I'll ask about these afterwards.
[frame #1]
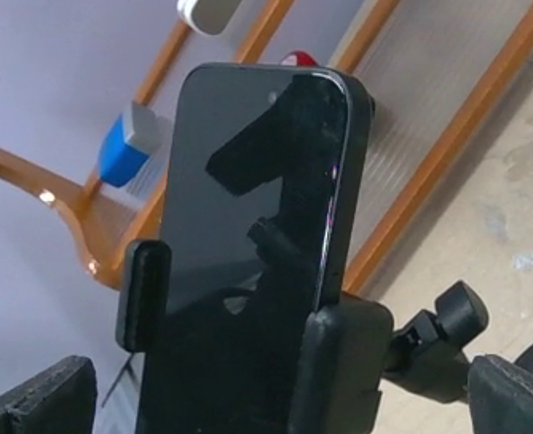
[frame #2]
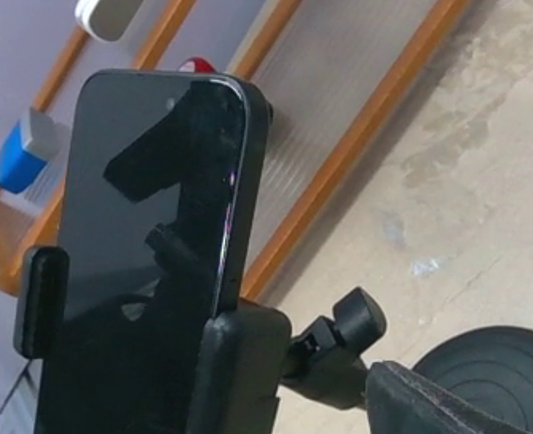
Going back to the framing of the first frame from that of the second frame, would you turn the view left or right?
Left
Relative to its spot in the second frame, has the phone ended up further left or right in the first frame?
Right
